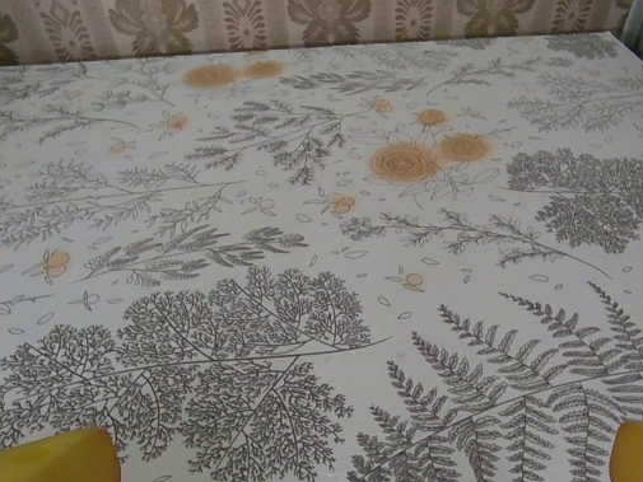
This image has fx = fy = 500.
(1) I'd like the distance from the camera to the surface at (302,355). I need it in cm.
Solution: The surface at (302,355) sits about 20.5 cm away.
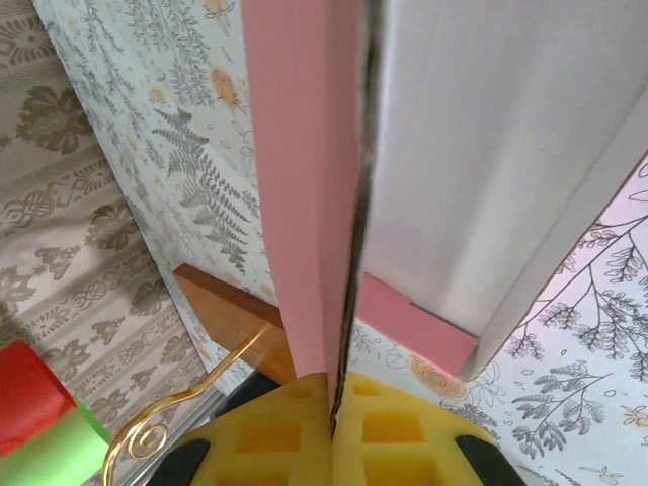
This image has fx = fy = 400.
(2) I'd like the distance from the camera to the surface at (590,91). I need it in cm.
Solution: The surface at (590,91) sits about 12.1 cm away.
